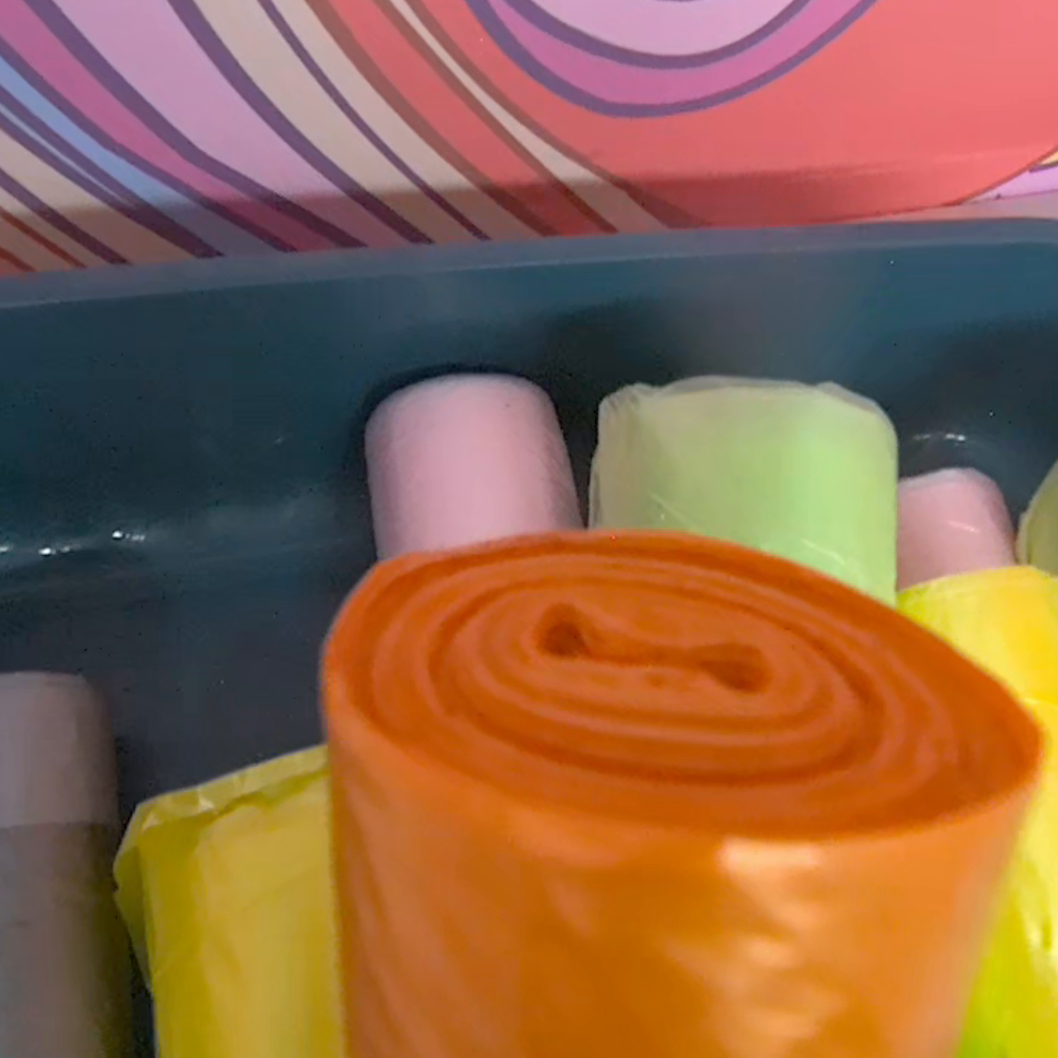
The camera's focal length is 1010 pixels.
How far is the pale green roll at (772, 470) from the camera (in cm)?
17.8
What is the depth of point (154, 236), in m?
0.281
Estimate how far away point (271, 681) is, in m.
0.235
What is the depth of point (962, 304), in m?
0.263
